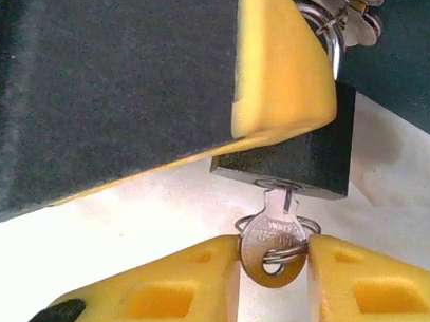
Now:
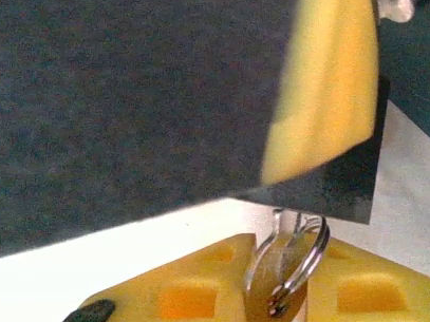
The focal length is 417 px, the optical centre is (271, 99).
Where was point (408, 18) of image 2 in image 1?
[375, 41]
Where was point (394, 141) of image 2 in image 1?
[399, 151]
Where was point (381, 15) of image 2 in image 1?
[354, 42]
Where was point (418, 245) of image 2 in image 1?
out of view
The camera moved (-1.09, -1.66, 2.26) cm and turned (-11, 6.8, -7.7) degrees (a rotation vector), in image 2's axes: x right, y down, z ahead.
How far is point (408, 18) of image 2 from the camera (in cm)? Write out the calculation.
Same point in image 1: (375, 41)
Lens distortion: small
Without the rotation = (375, 41) rotated by (11, -6.8, 7.7) degrees = (339, -30)
Disparity in x = 339 - 408 = -69 px
Pixels from centre = 339 - 271 = 68 px
Depth = (focal length * move right - pixels from centre * move ahead) / disparity = (417 * (-1.09) - 68 * 2.26) / (-69) = (-454.53 - 153.68) / (-69) = -608.21 / (-69) = 8.8 cm
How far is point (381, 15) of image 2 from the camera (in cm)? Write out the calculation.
Same point in image 1: (354, 42)
Lens distortion: small
Without the rotation = (354, 42) rotated by (11, -6.8, 7.7) degrees = (318, -32)
Disparity in x = 318 - 381 = -63 px
Pixels from centre = 318 - 271 = 47 px
Depth = (focal length * move right - pixels from centre * move ahead) / disparity = (417 * (-1.09) - 47 * 2.26) / (-63) = (-454.53 - 106.22) / (-63) = -560.75 / (-63) = 8.9 cm
